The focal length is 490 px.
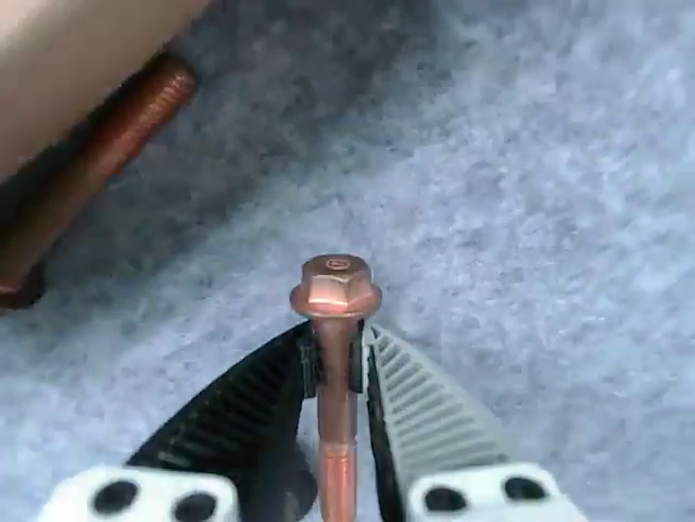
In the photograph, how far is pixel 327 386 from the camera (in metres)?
0.121

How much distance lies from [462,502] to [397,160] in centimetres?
6.4

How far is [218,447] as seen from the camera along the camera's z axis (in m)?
0.085

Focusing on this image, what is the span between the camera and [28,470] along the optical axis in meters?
0.156

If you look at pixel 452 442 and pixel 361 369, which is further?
pixel 361 369

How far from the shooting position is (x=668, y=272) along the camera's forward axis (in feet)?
0.389

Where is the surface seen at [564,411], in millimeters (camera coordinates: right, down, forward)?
(64, 45, 141)

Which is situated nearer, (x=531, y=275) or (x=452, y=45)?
(x=452, y=45)

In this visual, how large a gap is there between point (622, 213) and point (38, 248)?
0.132m

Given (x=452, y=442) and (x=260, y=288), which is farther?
(x=260, y=288)

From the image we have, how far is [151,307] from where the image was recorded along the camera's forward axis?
12.6cm

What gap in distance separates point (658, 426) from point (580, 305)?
5.6 centimetres

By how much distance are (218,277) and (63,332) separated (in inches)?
1.84

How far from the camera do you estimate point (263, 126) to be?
0.102 m

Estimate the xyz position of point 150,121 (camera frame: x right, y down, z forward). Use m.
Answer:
(-0.039, -0.027, 0.101)

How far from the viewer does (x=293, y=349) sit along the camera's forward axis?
0.115 meters

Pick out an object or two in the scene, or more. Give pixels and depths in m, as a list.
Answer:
- copper bolt [338, 360]: 0.117 m

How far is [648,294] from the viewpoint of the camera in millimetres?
122
